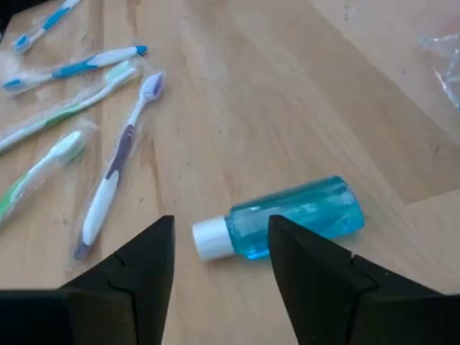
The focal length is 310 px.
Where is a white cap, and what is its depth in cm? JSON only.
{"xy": [210, 230], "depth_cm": 17.5}
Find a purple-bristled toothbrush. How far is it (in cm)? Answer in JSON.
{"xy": [149, 90], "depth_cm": 28.6}
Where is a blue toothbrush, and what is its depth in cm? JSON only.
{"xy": [20, 84], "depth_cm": 37.1}
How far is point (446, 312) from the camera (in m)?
0.040
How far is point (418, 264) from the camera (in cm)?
15.4
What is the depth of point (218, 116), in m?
0.256
